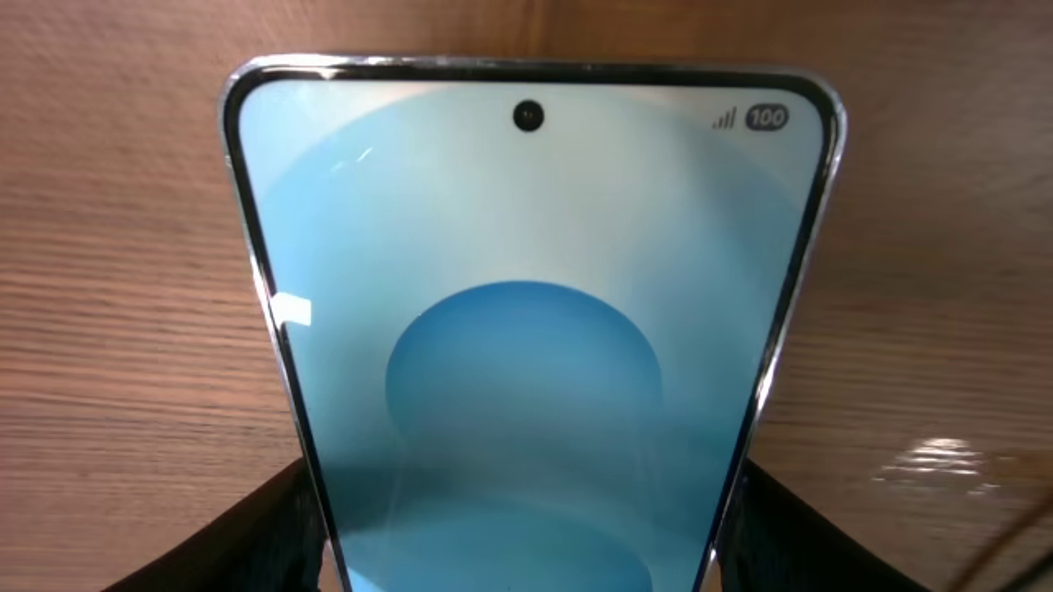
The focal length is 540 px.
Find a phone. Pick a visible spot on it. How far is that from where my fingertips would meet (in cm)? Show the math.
Where the fingertips would meet: at (521, 486), depth ≈ 9.5 cm
Phone: at (532, 222), depth ≈ 6.5 cm
Forward = object depth − fingertip depth = 6.5 − 9.5 = -3.0 cm
Right of the fingertips ≈ 0.2 cm
Down from the fingertips ≈ -4.3 cm
Straight-line distance = √(forward² + right² + down²) = √((-3.0)² + 0.2² + (-4.3)²) = 5.2 cm
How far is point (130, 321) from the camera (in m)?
0.12
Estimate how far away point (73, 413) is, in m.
0.13
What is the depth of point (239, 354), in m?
0.12
